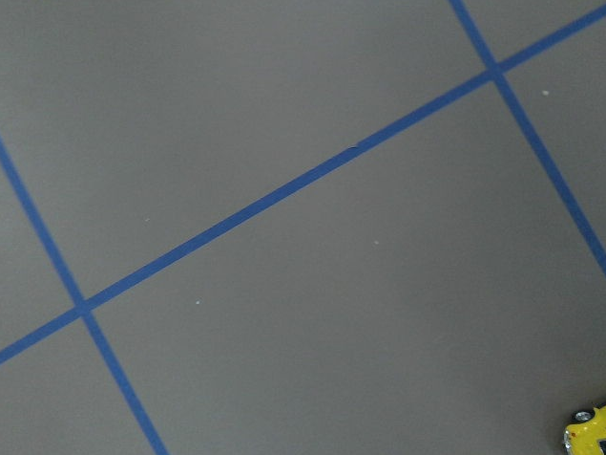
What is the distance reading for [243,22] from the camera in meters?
0.366

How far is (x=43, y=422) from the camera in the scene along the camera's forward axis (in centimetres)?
36.9

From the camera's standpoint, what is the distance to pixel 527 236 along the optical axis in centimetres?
36.9

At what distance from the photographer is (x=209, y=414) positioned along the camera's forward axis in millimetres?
368

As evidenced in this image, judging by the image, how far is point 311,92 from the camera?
36.6 cm

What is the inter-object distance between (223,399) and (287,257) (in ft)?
0.424

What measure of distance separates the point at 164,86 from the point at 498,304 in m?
0.331

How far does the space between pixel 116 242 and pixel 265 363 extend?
0.160 meters

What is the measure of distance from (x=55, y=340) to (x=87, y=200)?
12.0 centimetres

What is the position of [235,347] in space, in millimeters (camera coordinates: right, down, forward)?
(-56, 100, 368)

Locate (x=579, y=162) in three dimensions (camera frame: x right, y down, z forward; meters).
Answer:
(0.231, -0.054, 0.369)

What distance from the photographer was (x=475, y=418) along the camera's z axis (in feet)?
1.207

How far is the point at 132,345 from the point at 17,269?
115 mm

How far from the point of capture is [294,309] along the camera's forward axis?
1.206 ft

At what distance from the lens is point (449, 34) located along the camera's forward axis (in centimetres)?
36.8

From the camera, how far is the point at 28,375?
1.209 feet

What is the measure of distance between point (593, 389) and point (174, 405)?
35.1cm

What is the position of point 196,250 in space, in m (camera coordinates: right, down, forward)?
(-0.089, 0.019, 0.367)
